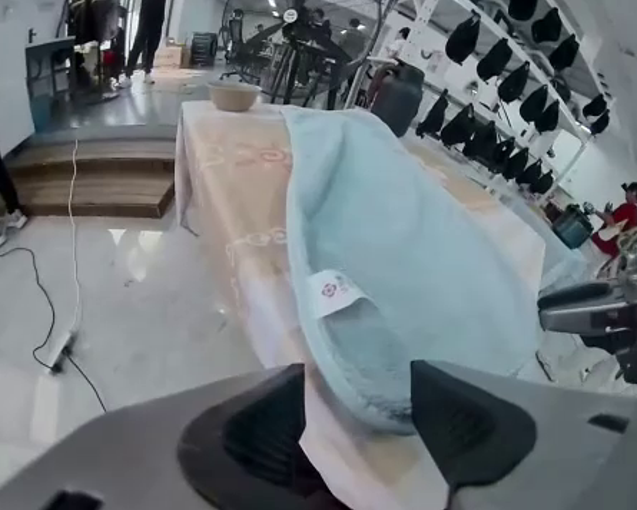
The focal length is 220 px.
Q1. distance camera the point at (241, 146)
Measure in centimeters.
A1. From the lens, the point at (241, 146) is about 29 cm away.

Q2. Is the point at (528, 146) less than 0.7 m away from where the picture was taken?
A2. nope

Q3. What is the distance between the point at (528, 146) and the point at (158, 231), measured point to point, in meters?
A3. As the crow flies, the point at (528, 146) to the point at (158, 231) is 2.49 m.

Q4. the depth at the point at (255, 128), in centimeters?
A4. In camera coordinates, the point at (255, 128) has a depth of 36 cm.

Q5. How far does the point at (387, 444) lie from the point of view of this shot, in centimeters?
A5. The distance between the lens and the point at (387, 444) is 9 cm.

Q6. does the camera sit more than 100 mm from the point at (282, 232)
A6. yep

